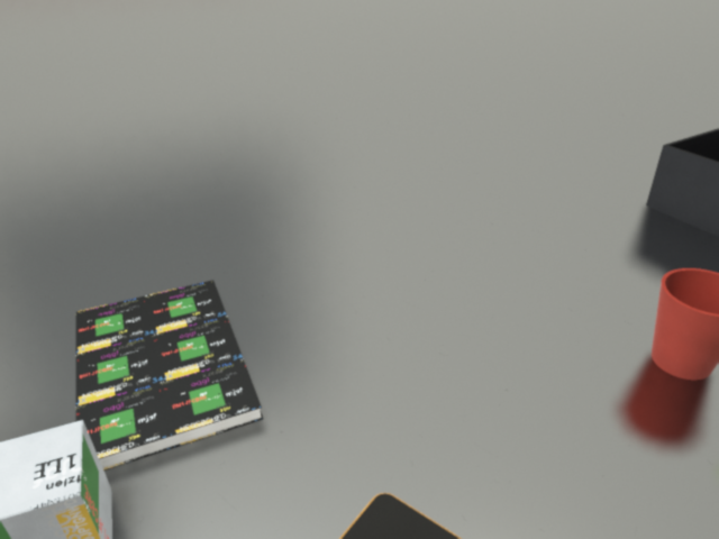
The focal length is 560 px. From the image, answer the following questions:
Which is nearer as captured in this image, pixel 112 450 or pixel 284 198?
pixel 112 450

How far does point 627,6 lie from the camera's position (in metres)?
2.311

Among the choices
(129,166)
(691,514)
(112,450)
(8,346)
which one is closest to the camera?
(691,514)

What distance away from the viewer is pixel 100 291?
0.630 metres

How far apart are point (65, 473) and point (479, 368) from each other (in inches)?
13.30

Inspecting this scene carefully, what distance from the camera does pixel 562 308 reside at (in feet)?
1.927

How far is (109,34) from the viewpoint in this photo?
198.7 centimetres

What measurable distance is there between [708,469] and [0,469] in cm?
48.5

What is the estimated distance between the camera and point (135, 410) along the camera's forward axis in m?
0.458

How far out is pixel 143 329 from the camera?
1.794ft

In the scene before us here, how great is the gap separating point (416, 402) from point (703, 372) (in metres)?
0.254

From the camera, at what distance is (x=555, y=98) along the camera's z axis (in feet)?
4.026

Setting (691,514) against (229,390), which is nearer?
(691,514)

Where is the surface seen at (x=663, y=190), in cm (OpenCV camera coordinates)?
(41.0, -10.7, 75.4)

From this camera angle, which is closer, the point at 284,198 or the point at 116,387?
the point at 116,387

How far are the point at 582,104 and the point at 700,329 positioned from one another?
847mm

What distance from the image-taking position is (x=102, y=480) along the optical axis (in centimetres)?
39.0

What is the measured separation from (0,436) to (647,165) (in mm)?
931

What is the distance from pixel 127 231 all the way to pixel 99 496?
0.449m

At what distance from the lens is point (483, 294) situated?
24.04 inches

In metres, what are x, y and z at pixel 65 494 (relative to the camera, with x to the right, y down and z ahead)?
(-0.170, 0.130, 0.323)

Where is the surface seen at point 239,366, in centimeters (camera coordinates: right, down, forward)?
(-10.7, 8.7, 50.0)

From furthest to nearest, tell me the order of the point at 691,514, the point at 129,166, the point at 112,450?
the point at 129,166 → the point at 112,450 → the point at 691,514
